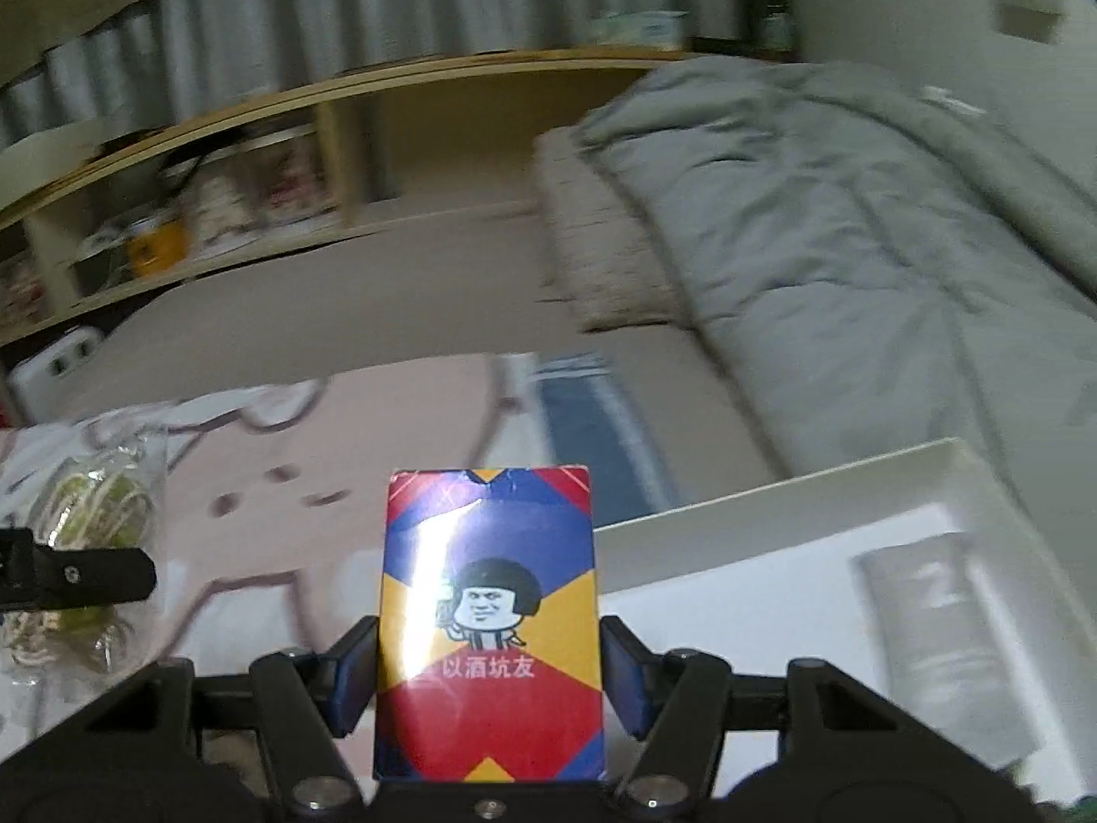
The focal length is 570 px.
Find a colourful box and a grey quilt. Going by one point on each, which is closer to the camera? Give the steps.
Colourful box: pixel (488, 683), depth ≈ 12.4 cm
Grey quilt: pixel (881, 263), depth ≈ 40.0 cm
Depths: 12.4 < 40.0
Closer: colourful box
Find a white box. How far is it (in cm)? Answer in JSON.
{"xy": [749, 579], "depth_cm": 29.0}
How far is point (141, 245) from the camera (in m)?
0.960
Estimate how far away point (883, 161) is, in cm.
42.4
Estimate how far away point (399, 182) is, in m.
1.124
